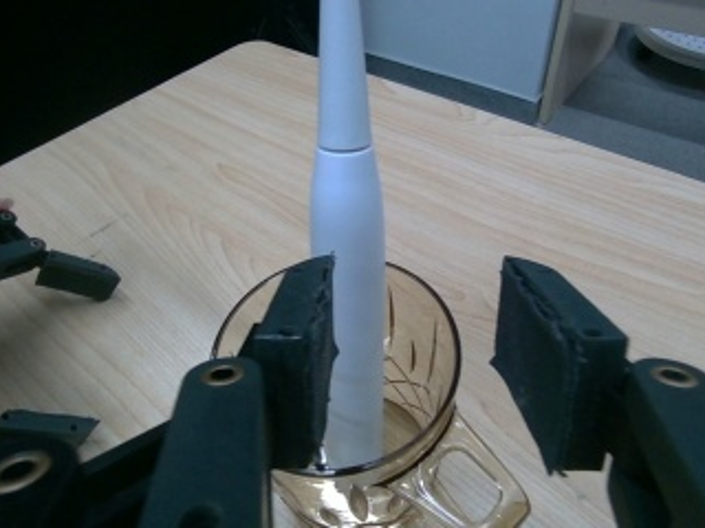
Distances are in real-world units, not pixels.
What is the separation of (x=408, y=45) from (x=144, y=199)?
1.337 metres

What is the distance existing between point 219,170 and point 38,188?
0.477 ft

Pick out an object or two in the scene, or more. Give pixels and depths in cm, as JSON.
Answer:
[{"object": "toothbrush", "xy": [349, 232], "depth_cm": 14.1}, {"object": "mug", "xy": [428, 438], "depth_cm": 13.1}]

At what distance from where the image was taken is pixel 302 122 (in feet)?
1.378

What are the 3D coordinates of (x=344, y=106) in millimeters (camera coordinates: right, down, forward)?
(-2, -42, 127)

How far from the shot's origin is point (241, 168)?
0.383 meters

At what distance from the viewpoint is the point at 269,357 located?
2.84 inches

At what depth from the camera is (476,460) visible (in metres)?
0.138

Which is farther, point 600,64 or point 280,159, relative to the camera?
point 600,64

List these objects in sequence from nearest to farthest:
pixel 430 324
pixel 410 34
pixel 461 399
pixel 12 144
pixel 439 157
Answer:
pixel 430 324 → pixel 461 399 → pixel 439 157 → pixel 12 144 → pixel 410 34

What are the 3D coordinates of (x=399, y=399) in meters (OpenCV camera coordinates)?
(0.023, 0.065, 0.230)

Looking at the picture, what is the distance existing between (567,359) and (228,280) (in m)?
0.259

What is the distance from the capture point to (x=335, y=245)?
145 mm

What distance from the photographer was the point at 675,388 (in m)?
0.061

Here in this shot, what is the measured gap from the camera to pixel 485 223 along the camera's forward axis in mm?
320

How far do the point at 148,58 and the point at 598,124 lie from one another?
49.60 inches

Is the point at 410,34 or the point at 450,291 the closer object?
the point at 450,291

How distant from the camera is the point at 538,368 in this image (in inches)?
3.11
